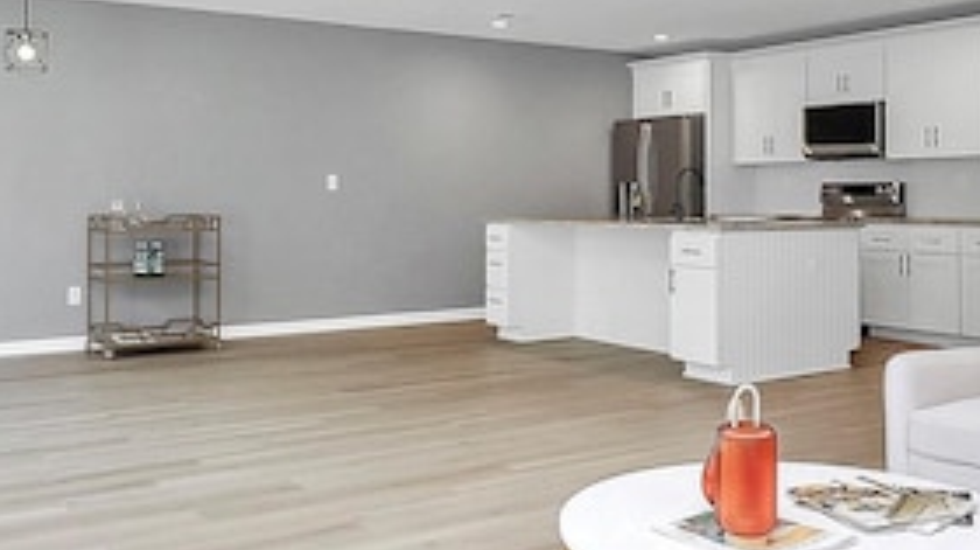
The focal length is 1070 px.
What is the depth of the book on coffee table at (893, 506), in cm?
211.1
